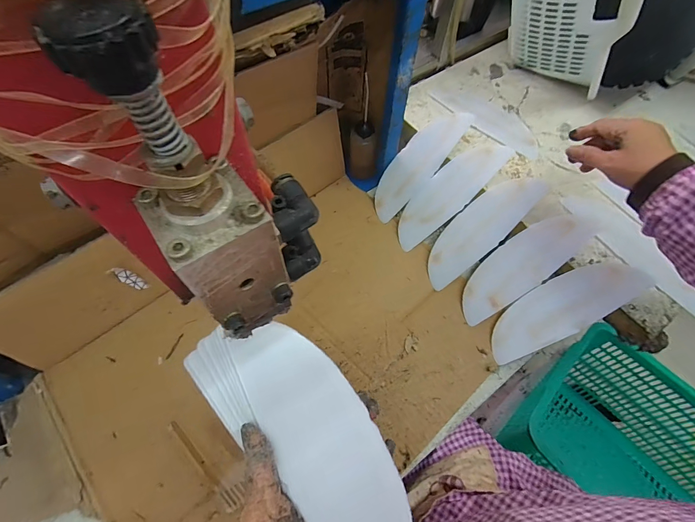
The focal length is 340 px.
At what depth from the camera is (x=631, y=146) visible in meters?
0.373

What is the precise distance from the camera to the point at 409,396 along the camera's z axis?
1.433 ft

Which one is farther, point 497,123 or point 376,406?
point 497,123

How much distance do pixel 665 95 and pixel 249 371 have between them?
0.901m

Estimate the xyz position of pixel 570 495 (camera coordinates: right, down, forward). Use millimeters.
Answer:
(220, 231, 335)

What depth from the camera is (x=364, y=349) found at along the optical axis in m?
0.461

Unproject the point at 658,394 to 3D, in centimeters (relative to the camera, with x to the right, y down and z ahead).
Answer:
(74.0, 31.8, 80.8)

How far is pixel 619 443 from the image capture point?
89.9 centimetres

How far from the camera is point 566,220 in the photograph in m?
0.490

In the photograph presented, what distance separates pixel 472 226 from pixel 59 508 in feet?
2.057

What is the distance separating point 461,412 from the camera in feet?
1.452

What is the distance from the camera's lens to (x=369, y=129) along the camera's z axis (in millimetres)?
546

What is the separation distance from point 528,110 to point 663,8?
0.232 meters

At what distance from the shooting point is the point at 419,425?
1.378ft

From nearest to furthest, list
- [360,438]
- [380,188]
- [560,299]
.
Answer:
[360,438] < [560,299] < [380,188]

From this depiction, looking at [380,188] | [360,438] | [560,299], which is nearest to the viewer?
[360,438]

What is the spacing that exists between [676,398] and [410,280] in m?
0.763

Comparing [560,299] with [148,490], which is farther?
[560,299]

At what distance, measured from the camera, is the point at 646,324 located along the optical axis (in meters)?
0.431

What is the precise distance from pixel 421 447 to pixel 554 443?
69.6 centimetres

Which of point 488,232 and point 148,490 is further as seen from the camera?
point 488,232

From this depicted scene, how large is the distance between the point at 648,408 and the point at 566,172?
69.4cm

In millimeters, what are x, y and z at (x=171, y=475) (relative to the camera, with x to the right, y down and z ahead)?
(-206, 250, 396)
